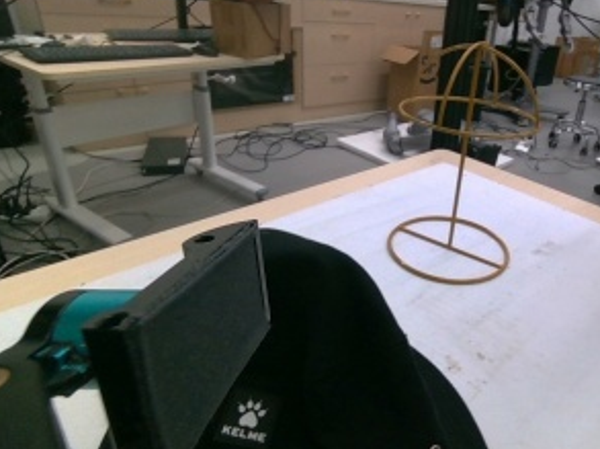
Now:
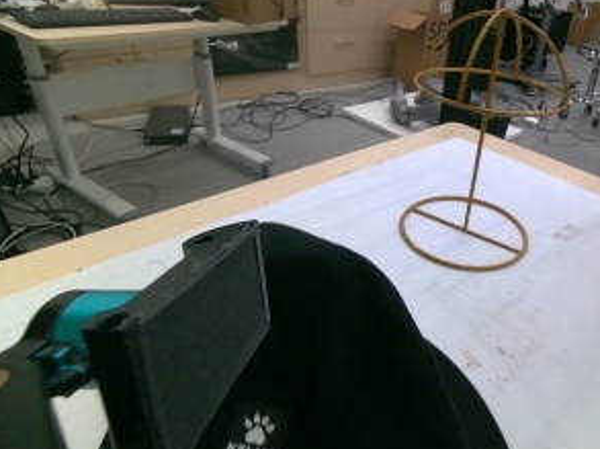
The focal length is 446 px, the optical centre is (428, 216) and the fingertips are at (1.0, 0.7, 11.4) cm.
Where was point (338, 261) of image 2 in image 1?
[329, 261]
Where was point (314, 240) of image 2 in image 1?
[307, 243]
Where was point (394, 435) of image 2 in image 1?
[375, 418]
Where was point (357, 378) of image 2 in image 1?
[342, 366]
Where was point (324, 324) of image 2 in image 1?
[314, 317]
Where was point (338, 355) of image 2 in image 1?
[326, 345]
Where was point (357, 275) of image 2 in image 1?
[345, 273]
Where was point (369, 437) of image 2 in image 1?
[353, 420]
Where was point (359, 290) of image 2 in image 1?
[347, 287]
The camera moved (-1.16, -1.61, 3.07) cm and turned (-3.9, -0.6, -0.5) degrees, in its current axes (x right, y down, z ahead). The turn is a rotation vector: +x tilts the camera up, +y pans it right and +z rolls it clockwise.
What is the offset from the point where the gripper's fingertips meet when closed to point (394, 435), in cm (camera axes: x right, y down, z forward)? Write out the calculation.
In image 1: (375, 418)
Lens distortion: small
Without the rotation = (375, 418) rotated by (3.9, 0.6, 0.5) degrees = (380, 382)
Disparity in y = 382 - 435 = -53 px
Pixels from centre = 382 - 216 = 166 px
Depth = (focal length * move down - pixels from centre * move ahead) / disparity = (446 * (-1.61) - 166 * 3.07) / (-53) = (-718.06 - 509.62) / (-53) = -1227.68 / (-53) = 23.2 cm
Right of the camera = (x - centre x) * depth / focal length = (394 - 428) * 23.2 / 446 = -1.8 cm
Down from the camera = (y - centre y) * depth / focal length = (435 - 216) * 23.2 / 446 = 11.4 cm
From the fingertips = (right, down, depth) - fingertips = (-1.8, 11.4, 23.2) - (1.0, 0.7, 11.4) = (-2.8, 10.7, 11.8) cm
Between the fingers? no
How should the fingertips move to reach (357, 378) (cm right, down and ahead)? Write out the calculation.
In image 1: (342, 366)
Lens distortion: small
Without the rotation = (342, 366) rotated by (3.9, 0.6, 0.5) degrees = (347, 332)
Disparity in y = 332 - 378 = -46 px
Pixels from centre = 332 - 216 = 116 px
Depth = (focal length * move down - pixels from centre * move ahead) / disparity = (446 * (-1.61) - 116 * 3.07) / (-46) = (-718.06 - 356.12) / (-46) = -1074.18 / (-46) = 23.4 cm
Right of the camera = (x - centre x) * depth / focal length = (357 - 428) * 23.4 / 446 = -3.7 cm
Down from the camera = (y - centre y) * depth / focal length = (378 - 216) * 23.4 / 446 = 8.5 cm
From the fingertips = (right, down, depth) - fingertips = (-3.7, 8.5, 23.4) - (1.0, 0.7, 11.4) = (-4.7, 7.8, 12.0) cm
Between the fingers? no
